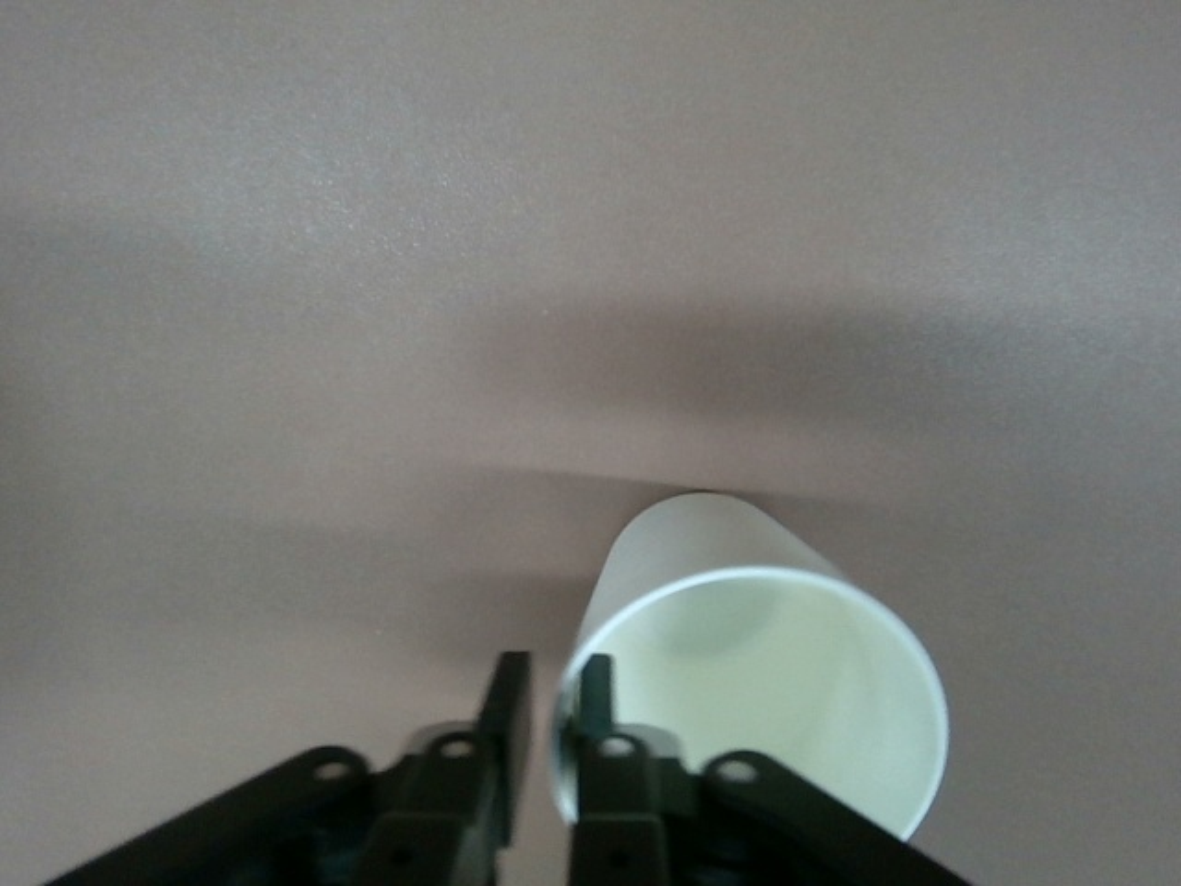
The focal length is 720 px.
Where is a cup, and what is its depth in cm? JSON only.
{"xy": [744, 645], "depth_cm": 21.6}
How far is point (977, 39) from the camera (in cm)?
18.4
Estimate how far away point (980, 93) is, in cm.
18.7
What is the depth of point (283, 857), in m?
0.103
